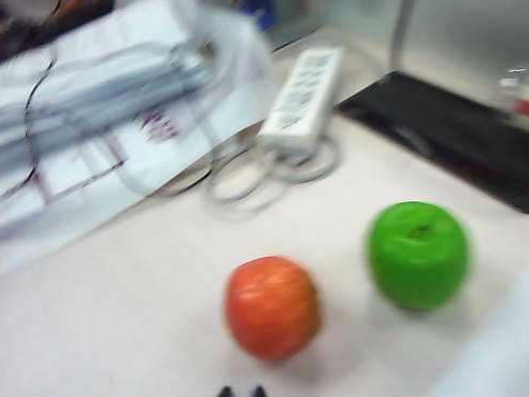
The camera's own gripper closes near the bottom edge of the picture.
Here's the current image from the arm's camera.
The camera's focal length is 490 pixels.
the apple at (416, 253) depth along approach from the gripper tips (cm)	21.2
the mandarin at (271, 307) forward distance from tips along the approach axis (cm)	18.2
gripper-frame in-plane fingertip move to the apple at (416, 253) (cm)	right by 9.4; down by 12.6
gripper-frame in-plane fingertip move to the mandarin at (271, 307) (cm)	left by 0.6; down by 15.1
